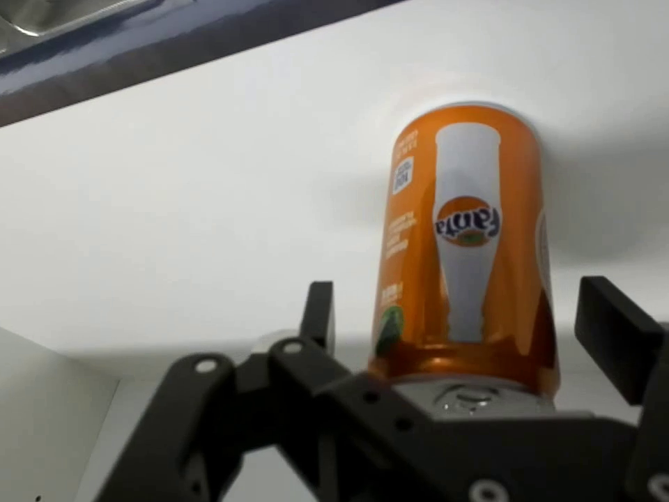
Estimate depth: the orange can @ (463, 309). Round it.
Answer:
Estimated at 15 cm.
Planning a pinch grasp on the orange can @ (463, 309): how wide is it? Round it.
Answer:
Approximately 5 cm.
